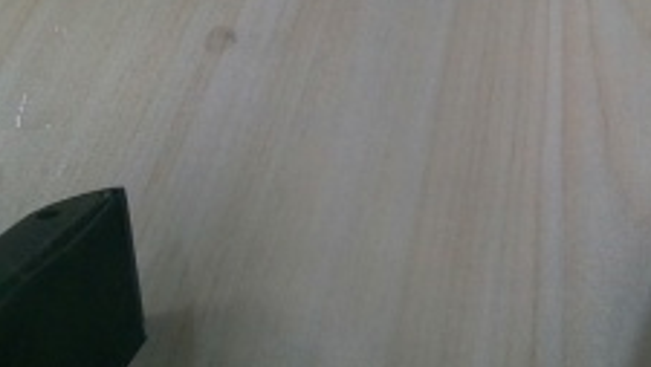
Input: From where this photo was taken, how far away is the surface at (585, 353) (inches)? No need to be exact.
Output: 4 inches
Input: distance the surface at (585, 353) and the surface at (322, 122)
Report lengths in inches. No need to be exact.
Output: 2 inches
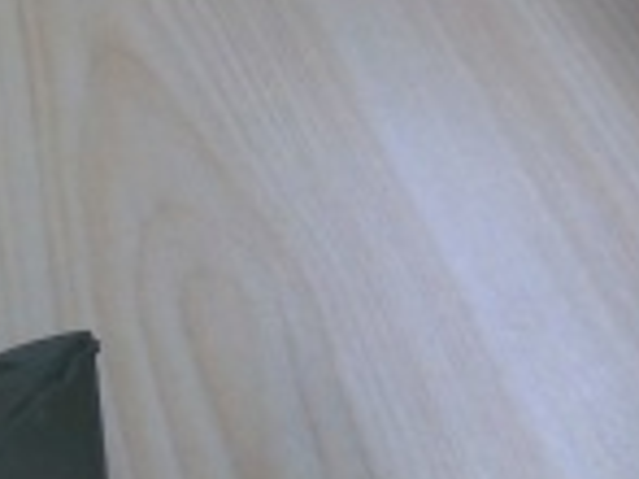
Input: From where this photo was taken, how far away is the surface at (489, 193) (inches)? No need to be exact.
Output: 6 inches
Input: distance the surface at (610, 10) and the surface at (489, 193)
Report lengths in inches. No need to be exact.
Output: 2 inches
